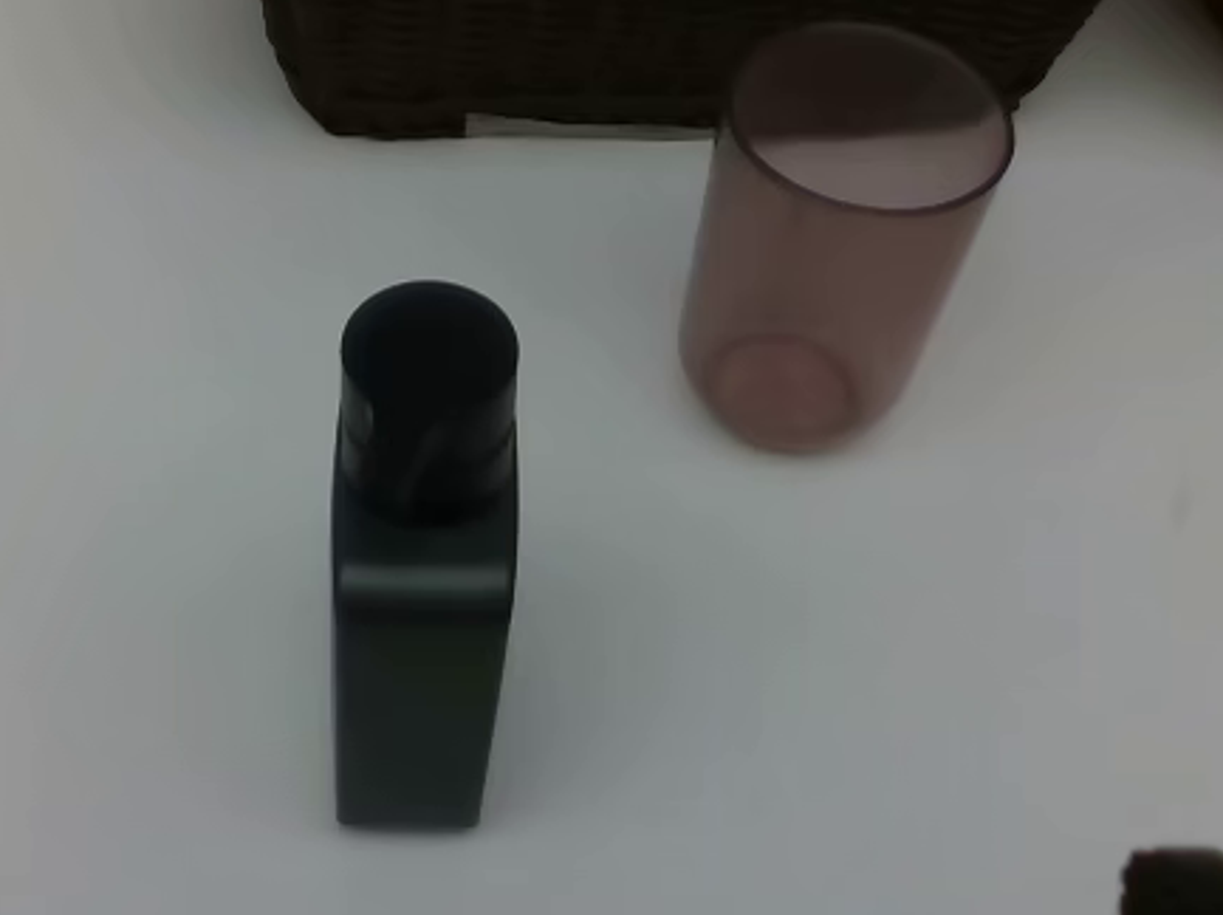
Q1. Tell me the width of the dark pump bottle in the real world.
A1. It measures about 3.2 centimeters.

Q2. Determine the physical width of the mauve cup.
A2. 6.2 centimeters or so.

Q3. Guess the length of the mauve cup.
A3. Around 11.0 centimeters, longest side.

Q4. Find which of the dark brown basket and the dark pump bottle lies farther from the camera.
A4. Looks like the dark brown basket.

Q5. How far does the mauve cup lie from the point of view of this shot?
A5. Looks like 42.2 centimeters.

